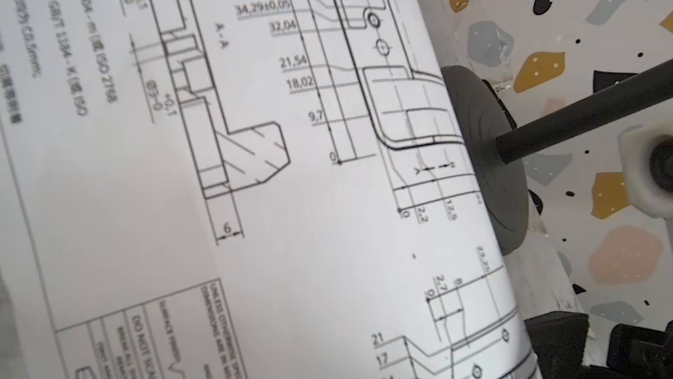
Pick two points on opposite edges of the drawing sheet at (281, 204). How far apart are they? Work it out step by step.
True size ≈ 12.2 cm
Edges: (0, 269), (468, 161)
Size in pixels = √((468 - 0)² + (269 - 161)²) = 480 px
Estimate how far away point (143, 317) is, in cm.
9.7
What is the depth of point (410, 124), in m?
0.117
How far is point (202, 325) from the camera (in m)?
0.098
